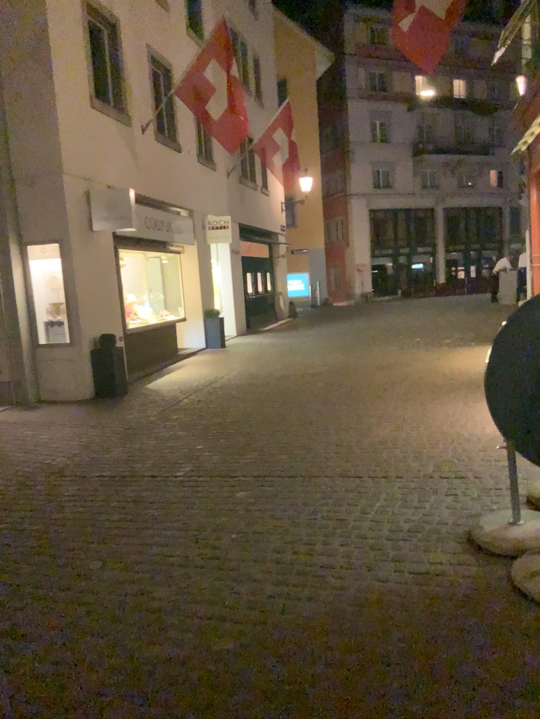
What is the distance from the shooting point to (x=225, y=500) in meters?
4.23

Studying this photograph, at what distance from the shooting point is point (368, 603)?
267cm

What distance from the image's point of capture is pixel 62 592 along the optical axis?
10.4 feet

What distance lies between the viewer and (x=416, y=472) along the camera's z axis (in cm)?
425

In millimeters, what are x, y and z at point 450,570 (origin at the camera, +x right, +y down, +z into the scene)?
(871, 1052, 2867)

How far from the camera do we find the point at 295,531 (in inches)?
140

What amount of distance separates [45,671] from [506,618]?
6.34 ft

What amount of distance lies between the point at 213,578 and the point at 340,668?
0.99m

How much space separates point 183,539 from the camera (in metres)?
3.64

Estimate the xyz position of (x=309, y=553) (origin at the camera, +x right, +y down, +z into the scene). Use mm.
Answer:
(221, 1099, 3248)

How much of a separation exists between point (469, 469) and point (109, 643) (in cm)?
261

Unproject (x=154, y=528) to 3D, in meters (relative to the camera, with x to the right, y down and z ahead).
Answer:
(-0.74, 1.14, 3.87)

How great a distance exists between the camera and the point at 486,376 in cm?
305

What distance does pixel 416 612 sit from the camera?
2.56m

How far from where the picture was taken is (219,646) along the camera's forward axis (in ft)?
8.25
